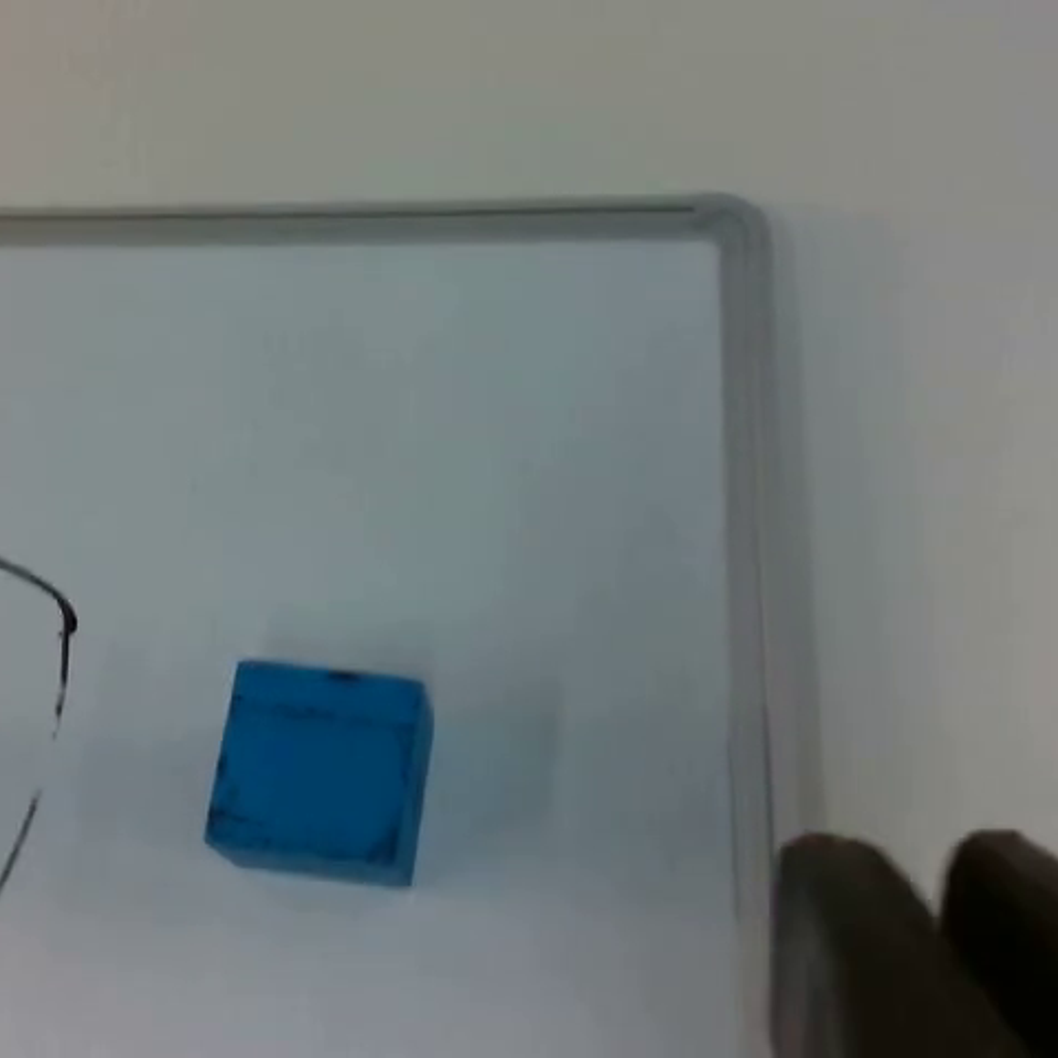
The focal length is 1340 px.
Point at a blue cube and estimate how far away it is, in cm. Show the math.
Location: (322, 761)
Edges: (307, 871), (334, 670)
Size in pixels = sqrt((334 - 307)^2 + (871 - 670)^2) = 203 px
Real size: about 5.2 cm
Distance from the camera = focal length * real size / size in pixels = 1340 * 5.2 / 203 = 34.3 cm
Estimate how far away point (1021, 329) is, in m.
0.43
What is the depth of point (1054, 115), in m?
0.46
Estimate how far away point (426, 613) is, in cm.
40.9
